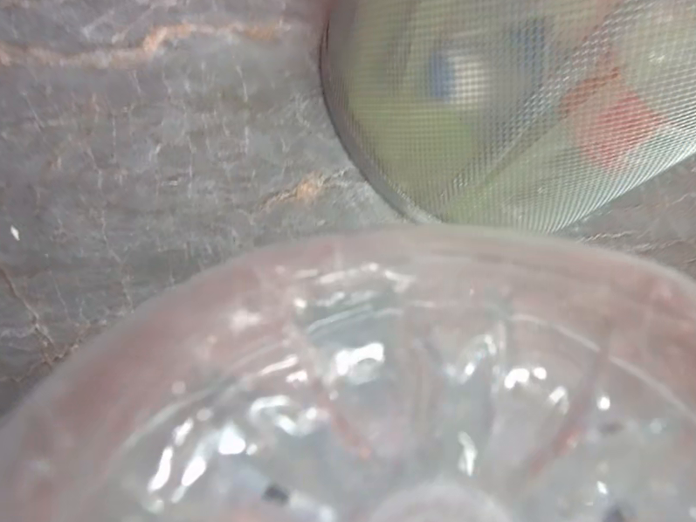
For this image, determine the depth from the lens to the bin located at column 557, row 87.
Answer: 24.0 cm
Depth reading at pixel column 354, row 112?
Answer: 34.6 cm
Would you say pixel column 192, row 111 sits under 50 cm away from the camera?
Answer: yes
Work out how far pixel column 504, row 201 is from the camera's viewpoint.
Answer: 31.9 cm
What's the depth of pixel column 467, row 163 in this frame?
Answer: 30.5 cm
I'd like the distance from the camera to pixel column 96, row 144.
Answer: 32.6 cm
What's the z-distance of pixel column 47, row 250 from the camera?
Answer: 30.2 cm
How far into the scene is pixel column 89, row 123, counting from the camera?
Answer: 32.8 cm
